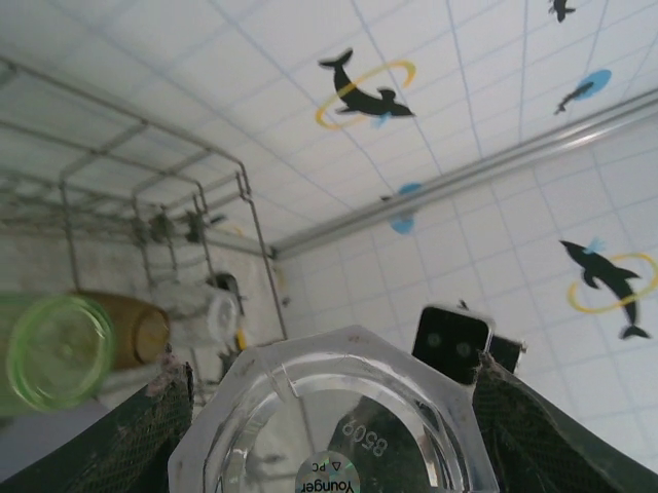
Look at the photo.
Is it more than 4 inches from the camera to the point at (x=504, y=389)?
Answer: No
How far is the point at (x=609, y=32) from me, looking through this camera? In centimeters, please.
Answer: 46.7 centimeters
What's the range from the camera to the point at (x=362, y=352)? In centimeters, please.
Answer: 8.7 centimeters
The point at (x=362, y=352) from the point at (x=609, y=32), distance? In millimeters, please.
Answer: 570 millimeters
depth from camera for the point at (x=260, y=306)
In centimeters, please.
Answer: 73.0 centimeters
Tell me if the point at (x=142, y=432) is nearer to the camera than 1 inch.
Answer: No
